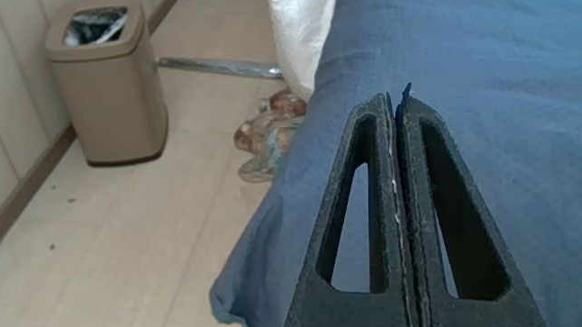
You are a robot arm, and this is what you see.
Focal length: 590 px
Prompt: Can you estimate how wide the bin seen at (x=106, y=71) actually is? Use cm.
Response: 17.5 cm.

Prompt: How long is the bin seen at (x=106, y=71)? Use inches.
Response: 13.0 in.

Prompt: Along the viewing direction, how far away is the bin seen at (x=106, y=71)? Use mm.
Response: 1055 mm.

